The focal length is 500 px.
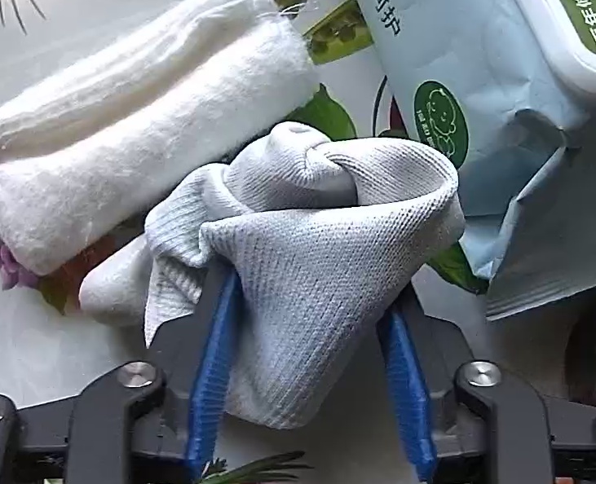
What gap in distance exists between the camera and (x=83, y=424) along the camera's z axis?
6.9 cm

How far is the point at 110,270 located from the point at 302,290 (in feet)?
0.19

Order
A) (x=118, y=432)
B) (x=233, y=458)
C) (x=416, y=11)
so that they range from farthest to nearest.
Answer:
1. (x=233, y=458)
2. (x=416, y=11)
3. (x=118, y=432)

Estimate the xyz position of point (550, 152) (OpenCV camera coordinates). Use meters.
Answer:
(0.056, -0.018, 0.100)

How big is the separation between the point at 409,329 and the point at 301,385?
2.6 centimetres

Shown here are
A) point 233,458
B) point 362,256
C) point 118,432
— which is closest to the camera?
point 118,432

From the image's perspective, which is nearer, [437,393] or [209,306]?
[437,393]

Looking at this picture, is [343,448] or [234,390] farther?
[343,448]

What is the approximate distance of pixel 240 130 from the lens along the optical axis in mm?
128

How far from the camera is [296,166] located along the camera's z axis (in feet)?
0.33

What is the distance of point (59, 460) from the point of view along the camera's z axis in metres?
0.07

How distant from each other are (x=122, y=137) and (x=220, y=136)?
1.03 inches

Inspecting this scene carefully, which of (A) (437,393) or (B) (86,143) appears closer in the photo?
(A) (437,393)

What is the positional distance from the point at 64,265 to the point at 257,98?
0.256ft

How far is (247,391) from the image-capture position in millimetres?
110

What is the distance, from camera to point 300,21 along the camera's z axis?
15.3 cm

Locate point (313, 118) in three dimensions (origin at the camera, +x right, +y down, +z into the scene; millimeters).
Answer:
(5, -38, 151)

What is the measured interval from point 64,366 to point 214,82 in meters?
0.10

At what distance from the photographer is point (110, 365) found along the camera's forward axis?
14.2cm

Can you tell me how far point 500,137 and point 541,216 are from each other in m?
0.02

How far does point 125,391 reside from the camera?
0.253 ft

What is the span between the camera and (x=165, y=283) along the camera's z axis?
0.393ft

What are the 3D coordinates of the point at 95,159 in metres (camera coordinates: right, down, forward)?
(-0.054, -0.020, 0.124)
